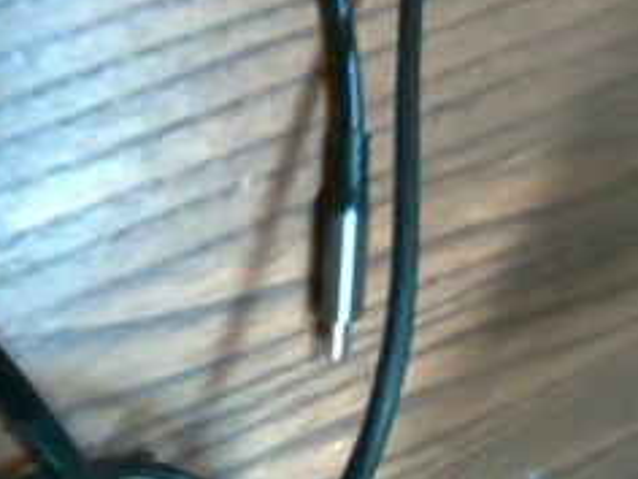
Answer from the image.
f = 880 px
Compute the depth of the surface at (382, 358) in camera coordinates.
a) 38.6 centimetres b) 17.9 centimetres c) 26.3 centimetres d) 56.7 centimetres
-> b
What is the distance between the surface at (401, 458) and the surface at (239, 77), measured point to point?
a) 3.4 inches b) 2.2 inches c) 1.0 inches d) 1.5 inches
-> a
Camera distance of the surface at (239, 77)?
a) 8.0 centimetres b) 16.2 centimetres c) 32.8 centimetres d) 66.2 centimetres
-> b
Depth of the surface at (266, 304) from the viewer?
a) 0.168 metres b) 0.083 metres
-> a
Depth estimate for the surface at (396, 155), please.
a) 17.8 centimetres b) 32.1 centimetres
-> a
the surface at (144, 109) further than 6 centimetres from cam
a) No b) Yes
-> b
